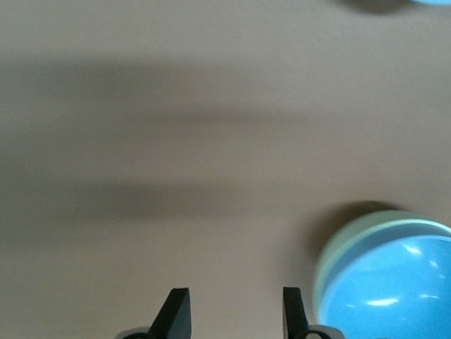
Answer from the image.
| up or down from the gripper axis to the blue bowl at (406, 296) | Down |
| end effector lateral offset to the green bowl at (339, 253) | Right: 7.2 centimeters |
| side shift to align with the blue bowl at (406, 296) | Right: 14.1 centimeters |
